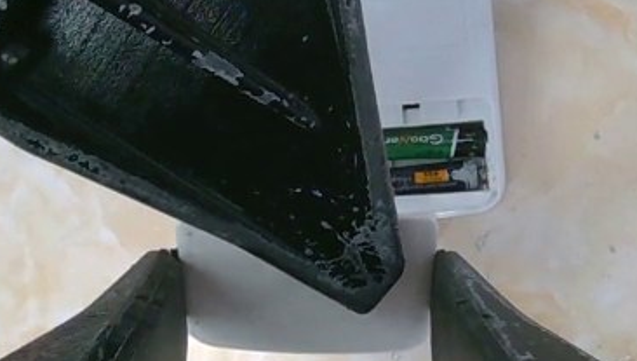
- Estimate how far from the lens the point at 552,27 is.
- approximately 9.6 inches
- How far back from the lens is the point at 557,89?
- approximately 9.5 inches
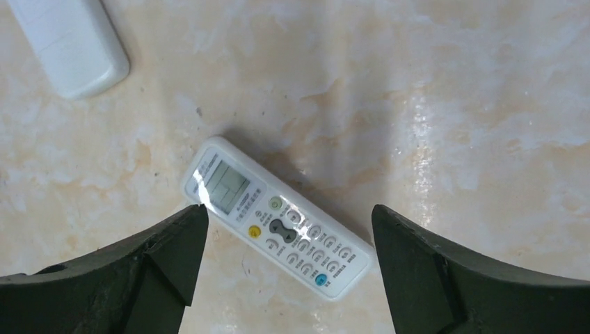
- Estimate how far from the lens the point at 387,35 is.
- approximately 6.8 inches
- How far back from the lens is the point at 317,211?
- approximately 7.3 inches
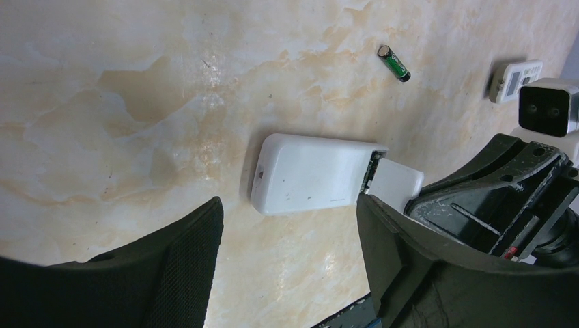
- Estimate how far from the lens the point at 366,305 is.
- approximately 15.2 inches
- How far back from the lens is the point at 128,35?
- approximately 5.0 inches
